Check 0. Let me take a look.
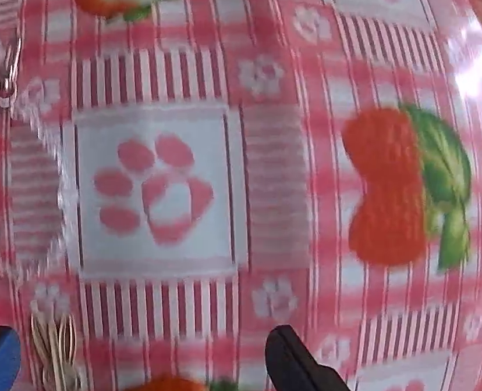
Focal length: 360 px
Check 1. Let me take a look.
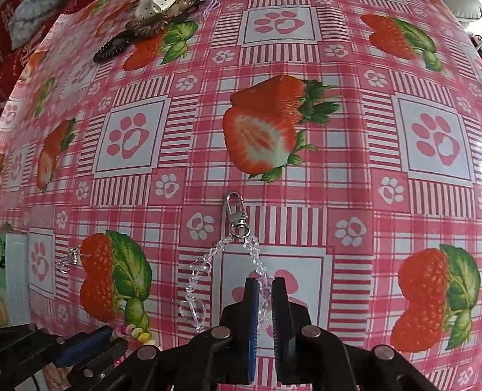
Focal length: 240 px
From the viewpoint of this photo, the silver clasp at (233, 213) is 16 cm away.
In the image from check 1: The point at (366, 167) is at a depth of 14 cm.
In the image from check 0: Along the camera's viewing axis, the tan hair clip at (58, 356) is 13 cm out.
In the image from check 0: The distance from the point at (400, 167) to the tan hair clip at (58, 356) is 18 cm.
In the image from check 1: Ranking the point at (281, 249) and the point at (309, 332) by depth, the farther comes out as the point at (281, 249).
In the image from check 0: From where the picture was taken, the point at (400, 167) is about 16 cm away.
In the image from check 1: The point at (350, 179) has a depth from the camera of 14 cm.
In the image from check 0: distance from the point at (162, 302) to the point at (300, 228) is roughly 7 cm
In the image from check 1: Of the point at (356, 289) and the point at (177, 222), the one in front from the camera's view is the point at (356, 289).
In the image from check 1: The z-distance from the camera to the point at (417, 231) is 13 cm.
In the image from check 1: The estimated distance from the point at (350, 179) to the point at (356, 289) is 7 cm.
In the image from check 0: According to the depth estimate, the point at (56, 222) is 14 cm from the camera.
